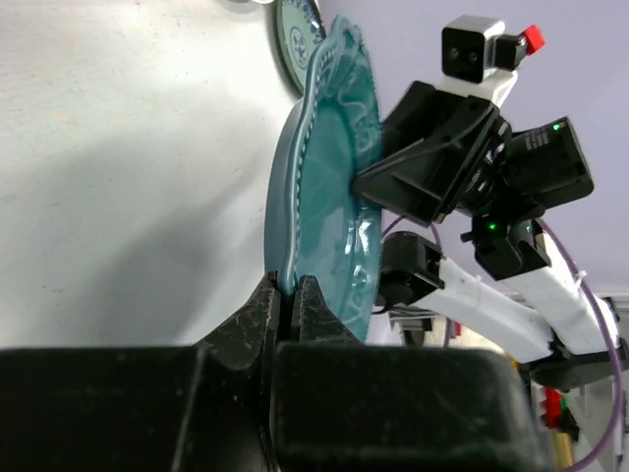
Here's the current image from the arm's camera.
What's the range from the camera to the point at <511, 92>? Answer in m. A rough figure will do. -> It's 0.61 m away.
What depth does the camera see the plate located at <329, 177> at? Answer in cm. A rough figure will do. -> It's 22 cm away.
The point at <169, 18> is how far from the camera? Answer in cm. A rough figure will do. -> 30 cm from the camera.
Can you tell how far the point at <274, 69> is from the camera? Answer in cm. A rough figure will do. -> I'd say 45 cm.
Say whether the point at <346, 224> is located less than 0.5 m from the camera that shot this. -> yes
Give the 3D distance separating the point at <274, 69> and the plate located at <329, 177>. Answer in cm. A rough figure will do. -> They're about 28 cm apart.
